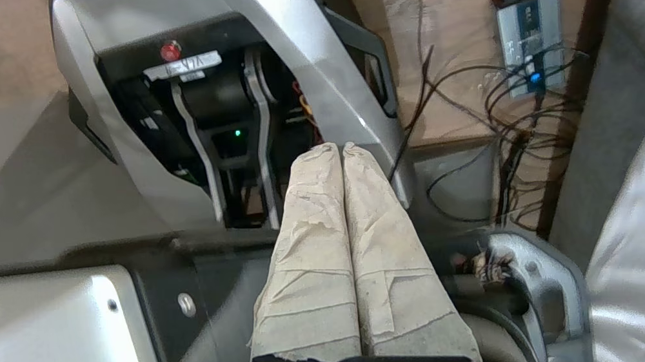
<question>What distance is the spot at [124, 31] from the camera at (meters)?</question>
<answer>about 0.581 m</answer>
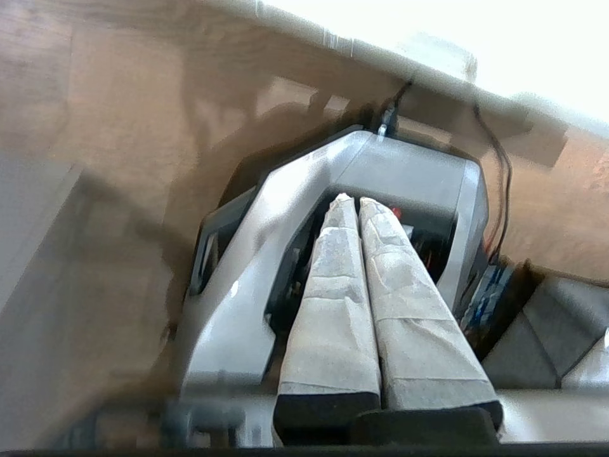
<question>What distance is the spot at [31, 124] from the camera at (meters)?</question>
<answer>about 0.748 m</answer>
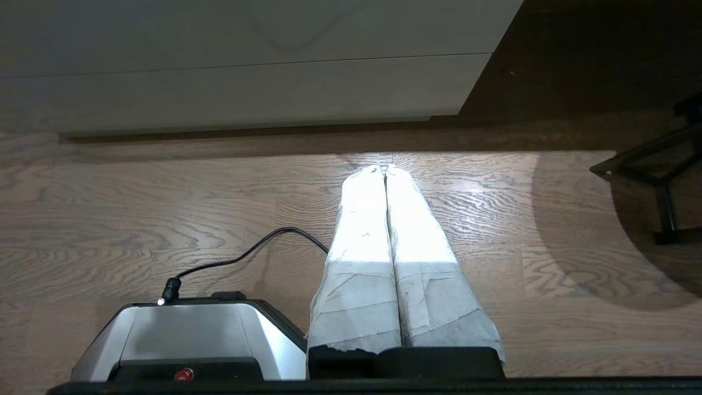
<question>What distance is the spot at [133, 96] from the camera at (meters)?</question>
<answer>about 0.700 m</answer>
